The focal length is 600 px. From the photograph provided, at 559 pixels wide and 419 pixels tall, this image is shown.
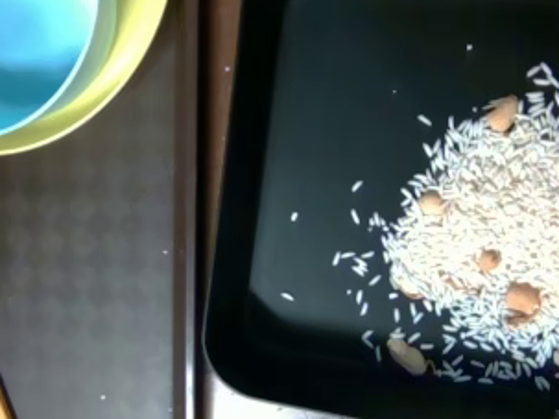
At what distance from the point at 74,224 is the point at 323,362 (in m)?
0.138

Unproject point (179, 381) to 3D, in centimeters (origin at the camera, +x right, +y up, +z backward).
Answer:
(-4.9, -8.5, -28.9)

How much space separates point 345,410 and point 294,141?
118 mm

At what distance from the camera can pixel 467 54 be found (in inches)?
10.22

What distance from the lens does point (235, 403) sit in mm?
290

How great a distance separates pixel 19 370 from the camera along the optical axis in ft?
0.992

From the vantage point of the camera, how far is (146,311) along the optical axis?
28.9cm

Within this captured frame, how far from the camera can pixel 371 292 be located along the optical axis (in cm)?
27.2

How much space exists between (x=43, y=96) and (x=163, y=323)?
0.404 ft

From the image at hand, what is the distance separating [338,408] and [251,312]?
0.062 m

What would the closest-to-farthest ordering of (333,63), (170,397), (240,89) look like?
(240,89)
(333,63)
(170,397)

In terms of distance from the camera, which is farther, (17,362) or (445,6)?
(17,362)

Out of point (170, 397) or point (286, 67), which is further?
point (170, 397)

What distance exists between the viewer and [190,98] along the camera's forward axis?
0.274m

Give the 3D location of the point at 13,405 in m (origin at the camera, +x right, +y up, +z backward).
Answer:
(-0.142, -0.104, -0.305)

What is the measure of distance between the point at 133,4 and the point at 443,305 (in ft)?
0.620

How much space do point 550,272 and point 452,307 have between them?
42mm

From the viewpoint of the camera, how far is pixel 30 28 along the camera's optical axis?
282mm

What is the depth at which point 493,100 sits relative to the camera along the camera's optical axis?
0.851 ft

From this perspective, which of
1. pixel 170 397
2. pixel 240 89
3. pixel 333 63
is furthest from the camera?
pixel 170 397

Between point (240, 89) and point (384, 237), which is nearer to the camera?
point (240, 89)

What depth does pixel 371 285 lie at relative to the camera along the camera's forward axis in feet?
0.892

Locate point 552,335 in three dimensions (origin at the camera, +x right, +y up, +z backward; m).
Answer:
(0.118, -0.055, -0.264)
